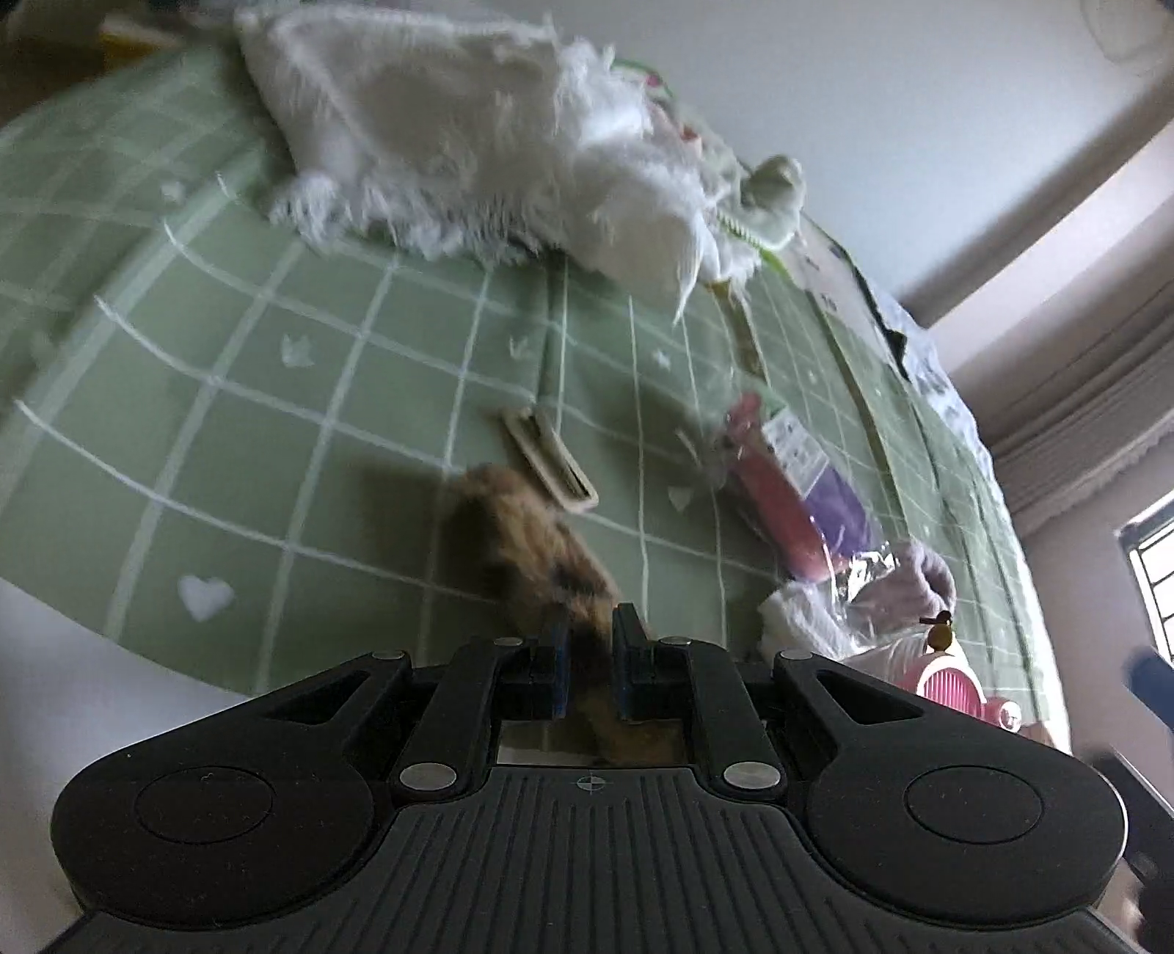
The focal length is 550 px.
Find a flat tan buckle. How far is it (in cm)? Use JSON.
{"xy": [549, 458], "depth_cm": 22.7}
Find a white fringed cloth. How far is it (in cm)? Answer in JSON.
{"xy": [469, 124], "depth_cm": 22.9}
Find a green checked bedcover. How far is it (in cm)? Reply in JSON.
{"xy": [219, 410], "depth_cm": 15.4}
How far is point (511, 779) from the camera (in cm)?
6.1
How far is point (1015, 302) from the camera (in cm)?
118.9
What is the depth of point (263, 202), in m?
0.201
